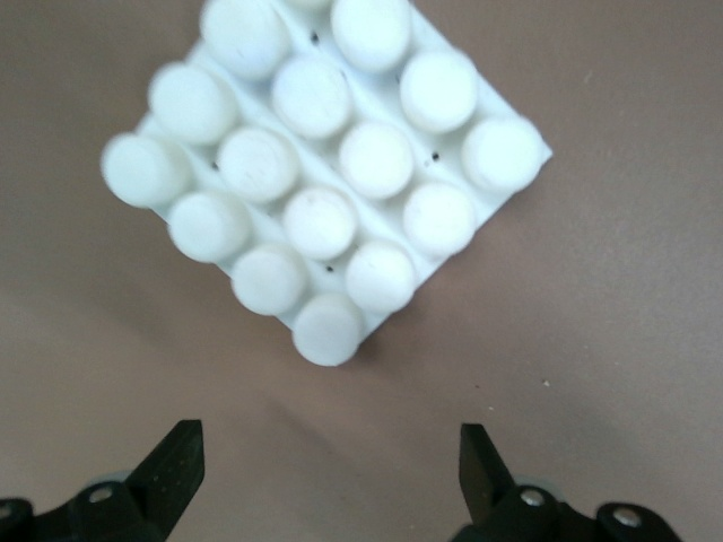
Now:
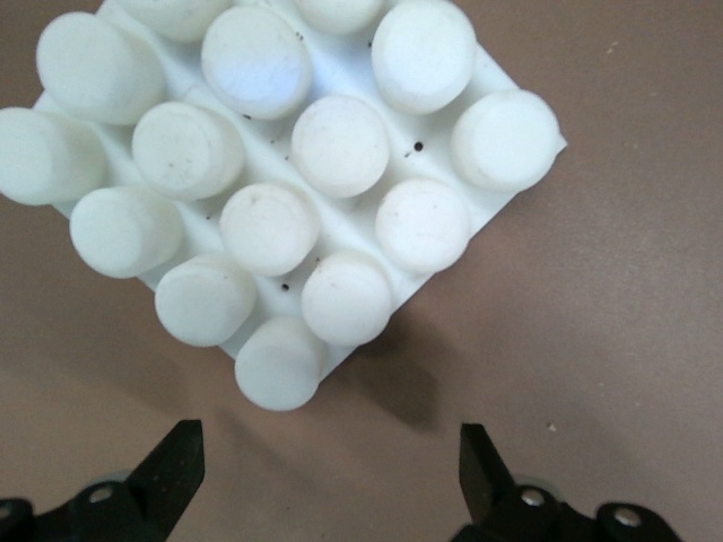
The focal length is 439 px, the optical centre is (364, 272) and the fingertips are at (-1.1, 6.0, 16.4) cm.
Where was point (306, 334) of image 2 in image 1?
[349, 305]
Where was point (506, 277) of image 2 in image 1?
[506, 259]
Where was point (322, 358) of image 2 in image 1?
[362, 323]
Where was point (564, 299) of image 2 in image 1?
[554, 277]
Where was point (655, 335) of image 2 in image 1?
[629, 306]
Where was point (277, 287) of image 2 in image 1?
[324, 269]
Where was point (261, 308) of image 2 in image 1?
[311, 287]
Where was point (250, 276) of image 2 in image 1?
[303, 260]
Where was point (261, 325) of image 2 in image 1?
[311, 300]
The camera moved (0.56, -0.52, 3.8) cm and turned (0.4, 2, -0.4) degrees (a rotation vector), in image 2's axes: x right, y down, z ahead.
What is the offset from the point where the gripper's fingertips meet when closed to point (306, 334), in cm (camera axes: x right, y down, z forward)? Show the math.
In image 1: (349, 305)
Lens distortion: small
With the camera's turn undone = (349, 305) rotated by (-0.4, -2, 0.4) degrees = (333, 308)
Parallax in x = 333 - 306 = 27 px
Pixels from centre = 333 - 364 = -31 px
Depth = (focal length · move right - pixels from centre · move ahead) / parallax = (439 · 0.56 - (-31) · 3.8) / 27 = (245.84 - (-117.8)) / 27 = 363.64 / 27 = 13.5 cm
Right of the camera = (x - centre x) · depth / focal length = (306 - 364) · 13.5 / 439 = -1.8 cm
Down from the camera = (y - centre y) · depth / focal length = (334 - 272) · 13.5 / 439 = 1.9 cm
Offset = (right, down, depth) - fingertips = (-1.8, 1.9, 13.5) - (-1.1, 6.0, 16.4) = (-0.7, -4.1, -2.9) cm
Between the fingers? no
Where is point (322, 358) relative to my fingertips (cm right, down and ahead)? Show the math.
In image 1: (362, 323)
Lens distortion: small
With the camera's turn undone = (362, 323) rotated by (-0.4, -2, 0.4) degrees = (346, 326)
Parallax in y = 326 - 358 = -32 px
Pixels from centre = 326 - 272 = 54 px
Depth = (focal length · move down - pixels from centre · move ahead) / parallax = (439 · (-0.52) - 54 · 3.8) / (-32) = (-228.28 - 205.2) / (-32) = -433.48 / (-32) = 13.5 cm
Right of the camera = (x - centre x) · depth / focal length = (322 - 364) · 13.5 / 439 = -1.3 cm
Down from the camera = (y - centre y) · depth / focal length = (358 - 272) · 13.5 / 439 = 2.6 cm
Offset = (right, down, depth) - fingertips = (-1.3, 2.6, 13.5) - (-1.1, 6.0, 16.4) = (-0.2, -3.4, -2.9) cm
Between the fingers? no
